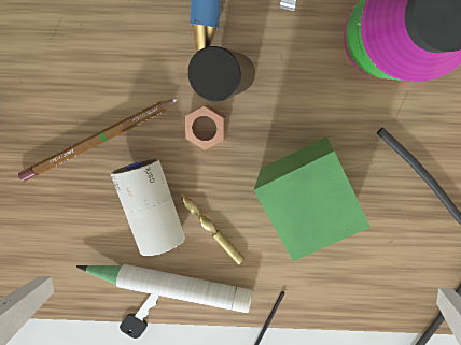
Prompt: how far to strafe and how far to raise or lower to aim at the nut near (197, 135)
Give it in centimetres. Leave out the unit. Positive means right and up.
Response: (-5.0, +1.3)

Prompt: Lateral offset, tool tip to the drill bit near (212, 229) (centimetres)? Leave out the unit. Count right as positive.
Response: -4.4

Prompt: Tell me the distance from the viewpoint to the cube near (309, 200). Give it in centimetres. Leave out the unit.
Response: 24.1

